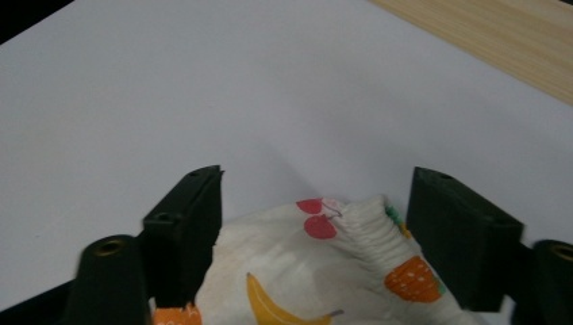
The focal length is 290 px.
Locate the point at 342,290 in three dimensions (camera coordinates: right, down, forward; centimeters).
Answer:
(2.3, 5.2, 11.9)

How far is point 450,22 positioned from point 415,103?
9.7cm

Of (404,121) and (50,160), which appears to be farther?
(50,160)

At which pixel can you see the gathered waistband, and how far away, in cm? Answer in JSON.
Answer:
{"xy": [350, 217], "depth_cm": 12.5}

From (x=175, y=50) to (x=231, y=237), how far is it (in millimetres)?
151

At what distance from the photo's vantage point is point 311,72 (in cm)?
18.3

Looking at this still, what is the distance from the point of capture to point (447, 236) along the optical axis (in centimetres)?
7.7

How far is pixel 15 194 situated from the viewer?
0.596 ft

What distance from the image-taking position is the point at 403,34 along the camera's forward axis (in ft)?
0.60

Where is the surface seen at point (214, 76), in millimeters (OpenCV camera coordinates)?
(-48, -57, 197)

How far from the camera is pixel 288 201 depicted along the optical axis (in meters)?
0.15

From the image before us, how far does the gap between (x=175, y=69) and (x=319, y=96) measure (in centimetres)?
10.7

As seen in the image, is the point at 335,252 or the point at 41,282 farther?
the point at 41,282

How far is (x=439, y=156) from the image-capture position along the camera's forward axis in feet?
0.47

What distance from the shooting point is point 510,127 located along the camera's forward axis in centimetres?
14.4

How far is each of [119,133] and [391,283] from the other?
0.18 meters

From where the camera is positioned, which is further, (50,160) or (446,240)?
(50,160)

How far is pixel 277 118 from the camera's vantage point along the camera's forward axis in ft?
0.56
